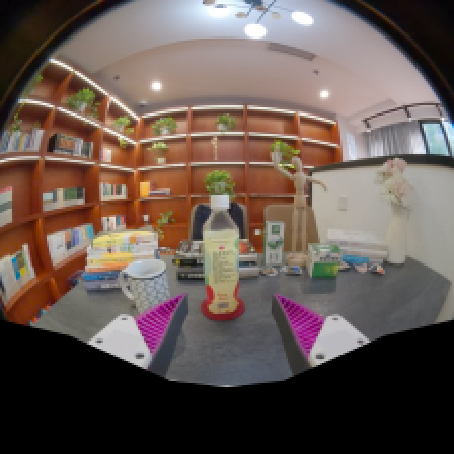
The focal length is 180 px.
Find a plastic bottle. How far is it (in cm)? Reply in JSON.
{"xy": [219, 232], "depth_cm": 26.0}
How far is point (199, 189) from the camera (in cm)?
248.6
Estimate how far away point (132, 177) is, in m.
2.303
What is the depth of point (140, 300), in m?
0.268
